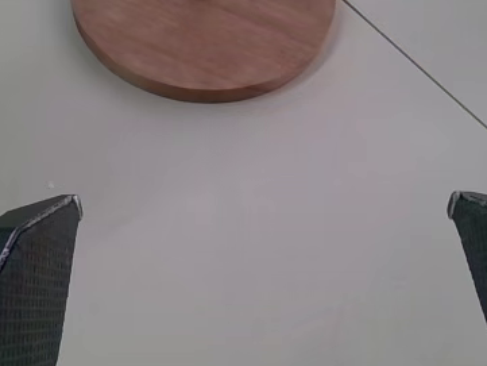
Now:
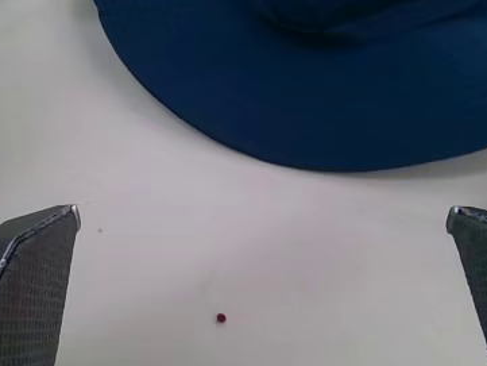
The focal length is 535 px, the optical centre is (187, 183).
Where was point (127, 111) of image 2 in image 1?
out of view
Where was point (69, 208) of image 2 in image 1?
on the gripper
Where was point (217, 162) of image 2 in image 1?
out of view
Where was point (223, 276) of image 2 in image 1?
out of view
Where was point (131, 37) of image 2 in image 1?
out of view
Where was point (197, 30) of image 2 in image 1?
out of view
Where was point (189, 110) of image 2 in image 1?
out of view
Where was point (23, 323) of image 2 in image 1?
on the gripper
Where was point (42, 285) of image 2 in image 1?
on the gripper
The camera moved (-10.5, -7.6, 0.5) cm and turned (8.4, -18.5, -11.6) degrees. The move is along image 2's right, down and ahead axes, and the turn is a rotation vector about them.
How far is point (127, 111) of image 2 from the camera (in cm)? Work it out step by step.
In image 1: out of view, so can't triangulate
Estimated depth ≈ 35.7 cm
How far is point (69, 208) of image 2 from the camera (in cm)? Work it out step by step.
In image 1: it moves with the camera, so can't triangulate
Estimated depth ≈ 9.9 cm
